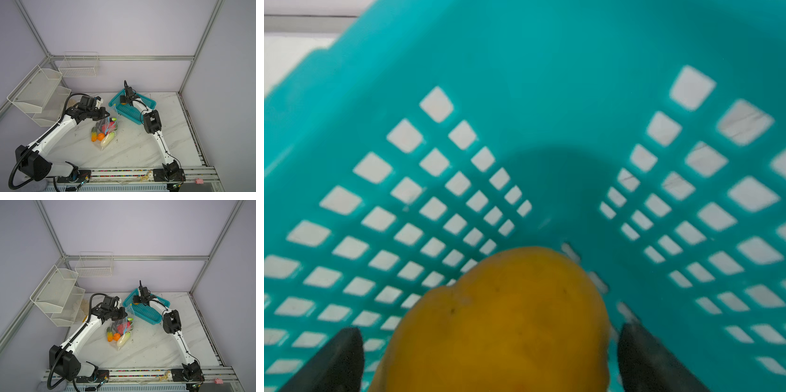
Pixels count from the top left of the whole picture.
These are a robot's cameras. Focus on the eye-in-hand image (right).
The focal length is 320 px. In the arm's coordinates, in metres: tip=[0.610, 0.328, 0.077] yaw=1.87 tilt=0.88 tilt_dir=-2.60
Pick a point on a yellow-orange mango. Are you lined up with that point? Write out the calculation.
Yellow-orange mango: at (495, 352)
Where the gripper would land if it went straight down: (483, 341)
Offset right in the image ≈ 0.006 m
Offset up in the image ≈ -0.001 m
Image right, in the arm's axes = (cos(yaw), sin(yaw)) = (cos(1.87), sin(1.87)) = (-0.295, 0.956)
Image up, in the arm's axes = (-sin(yaw), cos(yaw)) = (-0.956, -0.295)
Move = offset right × image right + offset up × image up = 0.006 × (-0.295, 0.956) + (-0.001) × (-0.956, -0.295) = (-0.001, 0.006) m
Target = tip + move = (0.610, 0.328) + (-0.001, 0.006) = (0.609, 0.334) m
Length of the move = √((-0.001)² + 0.006²) = 0.006 m
Lined up (within 0.02 m)? 0.006 < 0.02, so yes
